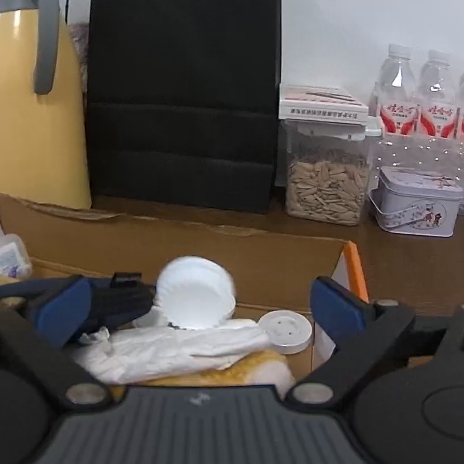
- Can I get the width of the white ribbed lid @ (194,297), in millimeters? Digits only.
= 31
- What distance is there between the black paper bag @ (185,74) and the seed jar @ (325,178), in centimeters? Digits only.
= 20.9
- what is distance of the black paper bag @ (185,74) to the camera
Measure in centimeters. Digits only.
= 45.8
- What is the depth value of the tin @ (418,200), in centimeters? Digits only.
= 40.5
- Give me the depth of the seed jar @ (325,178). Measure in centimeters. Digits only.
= 43.3
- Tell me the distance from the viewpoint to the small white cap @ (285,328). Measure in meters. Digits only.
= 0.262
